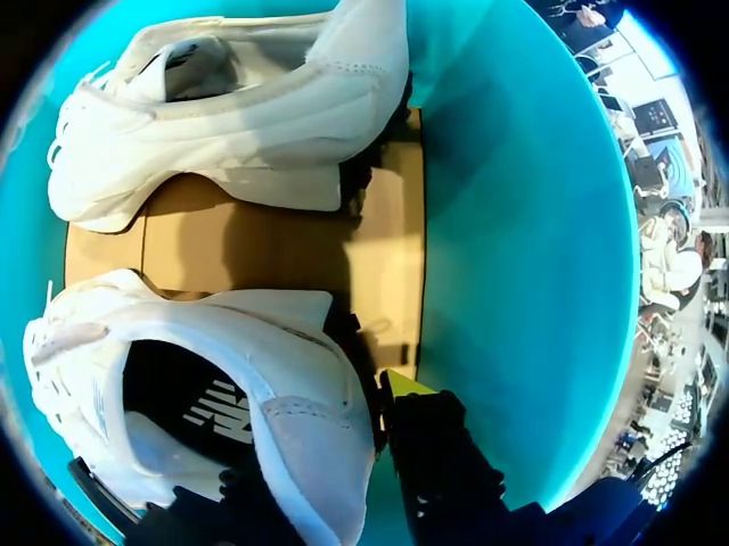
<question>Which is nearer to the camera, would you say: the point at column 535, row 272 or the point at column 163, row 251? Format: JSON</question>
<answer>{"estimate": "point at column 535, row 272"}</answer>
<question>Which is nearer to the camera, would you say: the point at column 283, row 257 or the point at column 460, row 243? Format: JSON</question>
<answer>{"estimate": "point at column 460, row 243"}</answer>
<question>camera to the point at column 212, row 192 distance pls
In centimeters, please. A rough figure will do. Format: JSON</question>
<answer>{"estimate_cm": 13}</answer>
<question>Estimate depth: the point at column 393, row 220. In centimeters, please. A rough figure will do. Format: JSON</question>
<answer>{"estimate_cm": 16}</answer>
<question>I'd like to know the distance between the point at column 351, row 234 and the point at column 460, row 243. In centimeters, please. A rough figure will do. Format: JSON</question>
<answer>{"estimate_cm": 7}</answer>
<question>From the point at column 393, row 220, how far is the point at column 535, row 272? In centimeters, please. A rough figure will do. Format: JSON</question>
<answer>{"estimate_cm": 10}</answer>
